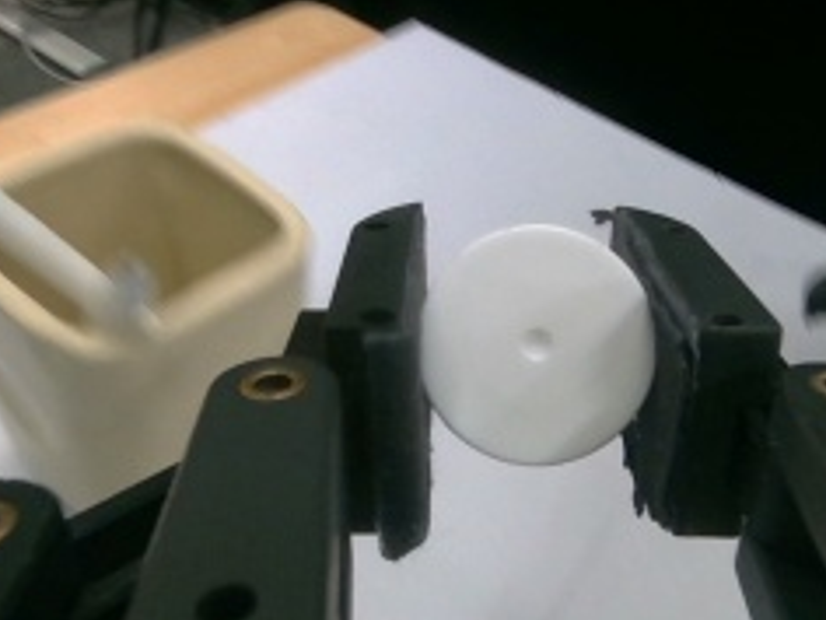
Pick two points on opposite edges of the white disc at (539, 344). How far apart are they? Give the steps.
Actual span ≈ 3.1 cm
Endpoints: (539, 225), (539, 464)
Span in pixels = 464 - 225 = 239 px
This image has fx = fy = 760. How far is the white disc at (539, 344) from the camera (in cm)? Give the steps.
Depth = focal length × actual span / span in pixels = 760 × 3.1 / 239 = 9.9 cm
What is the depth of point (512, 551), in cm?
28.8
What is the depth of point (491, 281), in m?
0.099
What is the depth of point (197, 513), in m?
0.061
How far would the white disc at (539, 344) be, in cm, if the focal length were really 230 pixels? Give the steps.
Depth = focal length × actual span / span in pixels = 230 × 3.1 / 239 = 3.0 cm
